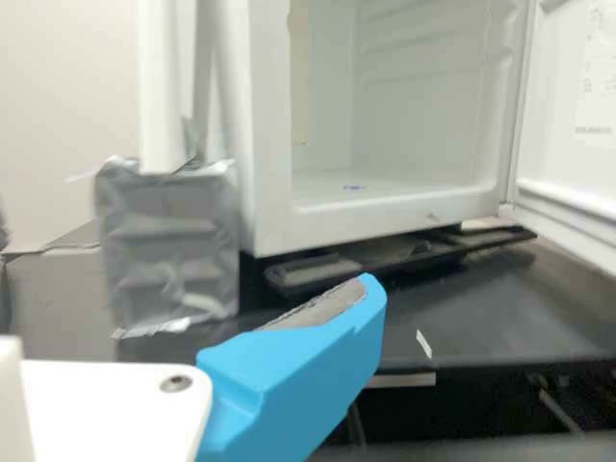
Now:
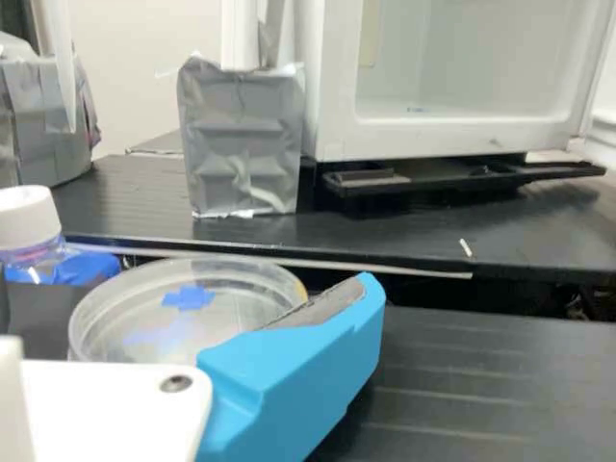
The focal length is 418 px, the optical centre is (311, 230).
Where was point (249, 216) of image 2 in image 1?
[183, 328]
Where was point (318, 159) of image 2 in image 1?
[257, 253]
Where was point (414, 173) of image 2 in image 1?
[358, 254]
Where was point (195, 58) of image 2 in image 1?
[112, 163]
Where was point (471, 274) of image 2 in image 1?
[434, 377]
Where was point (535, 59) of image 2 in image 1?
[456, 133]
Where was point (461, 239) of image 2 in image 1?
[417, 331]
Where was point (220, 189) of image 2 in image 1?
[148, 301]
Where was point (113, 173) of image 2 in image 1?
[24, 283]
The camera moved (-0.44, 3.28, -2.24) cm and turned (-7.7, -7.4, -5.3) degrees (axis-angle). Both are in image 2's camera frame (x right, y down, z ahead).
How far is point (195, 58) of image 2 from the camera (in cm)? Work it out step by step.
Match in image 1: (112, 163)
Lens distortion: small
Without the rotation = (112, 163) rotated by (7.7, 7.4, 5.3) degrees = (179, 93)
Shift in y = 93 - 58 = 35 px
Pixels from centre = 93 - 230 = -137 px
Depth = (focal length · move down - pixels from centre · move ahead) / shift = (418 · 3.28 - (-137) · (-2.24)) / 35 = (1371.04 - 306.88) / 35 = 1064.16 / 35 = 30.4 cm
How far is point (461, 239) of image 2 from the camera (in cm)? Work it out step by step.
Match in image 1: (417, 331)
Lens distortion: small
Without the rotation = (417, 331) rotated by (7.7, 7.4, 5.3) degrees = (466, 288)
Shift in y = 288 - 239 = 49 px
Pixels from centre = 288 - 230 = 58 px
Depth = (focal length · move down - pixels from centre · move ahead) / shift = (418 · 3.28 - 58 · (-2.24)) / 49 = (1371.04 - (-129.92)) / 49 = 1500.96 / 49 = 30.6 cm
